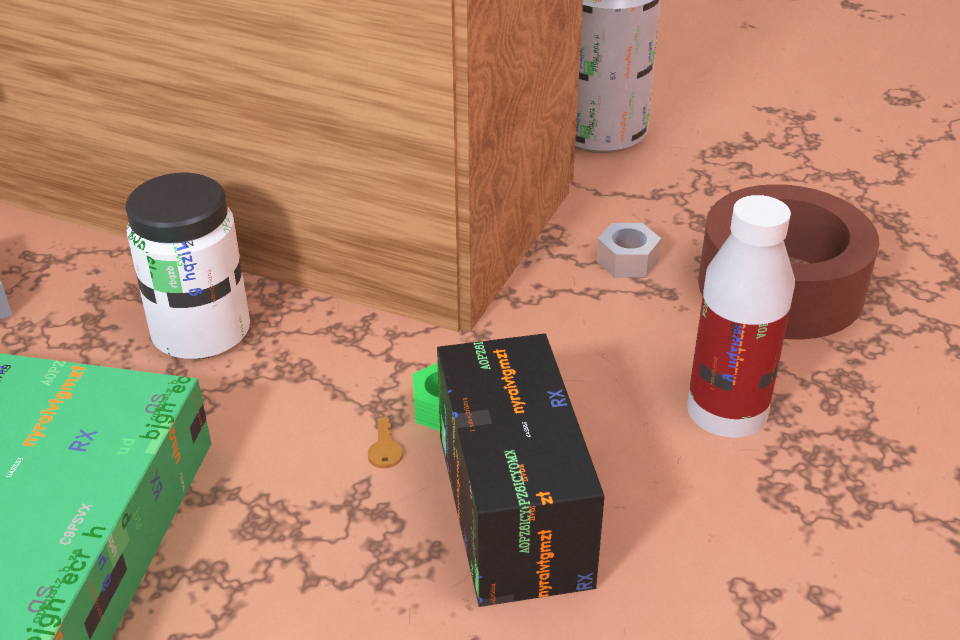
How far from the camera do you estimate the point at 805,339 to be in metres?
0.782

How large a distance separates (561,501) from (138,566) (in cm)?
22.7

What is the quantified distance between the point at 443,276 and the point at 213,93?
186 millimetres

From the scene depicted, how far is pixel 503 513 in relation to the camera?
57.3 cm

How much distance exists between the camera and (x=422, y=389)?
716mm

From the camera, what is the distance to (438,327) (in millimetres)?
794

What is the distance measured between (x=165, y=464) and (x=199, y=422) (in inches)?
1.85

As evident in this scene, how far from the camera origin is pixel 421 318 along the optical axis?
0.797m

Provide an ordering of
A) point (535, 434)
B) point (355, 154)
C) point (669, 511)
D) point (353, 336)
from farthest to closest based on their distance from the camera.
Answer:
1. point (353, 336)
2. point (355, 154)
3. point (669, 511)
4. point (535, 434)

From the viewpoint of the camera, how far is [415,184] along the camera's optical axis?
0.730 meters

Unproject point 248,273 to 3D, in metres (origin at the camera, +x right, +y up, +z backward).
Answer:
(-0.163, 0.033, -0.841)

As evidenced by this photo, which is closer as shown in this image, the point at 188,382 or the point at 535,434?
the point at 535,434

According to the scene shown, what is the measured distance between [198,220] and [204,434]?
0.414 ft

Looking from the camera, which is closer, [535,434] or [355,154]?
[535,434]

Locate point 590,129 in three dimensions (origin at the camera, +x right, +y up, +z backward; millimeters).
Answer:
(88, 152, -948)

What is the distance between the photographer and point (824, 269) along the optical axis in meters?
0.762

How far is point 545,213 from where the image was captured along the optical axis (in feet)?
2.877
